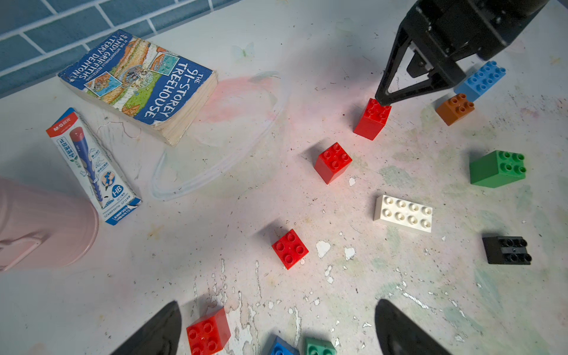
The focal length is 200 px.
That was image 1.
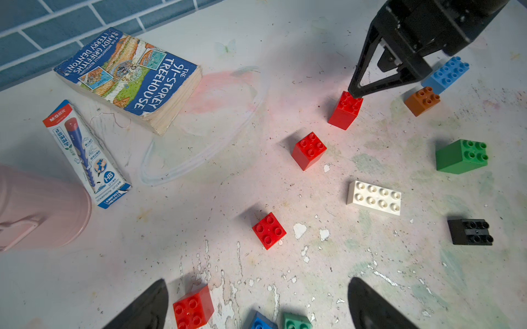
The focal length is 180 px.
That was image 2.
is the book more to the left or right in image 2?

Left.

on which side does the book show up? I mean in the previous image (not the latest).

Left.

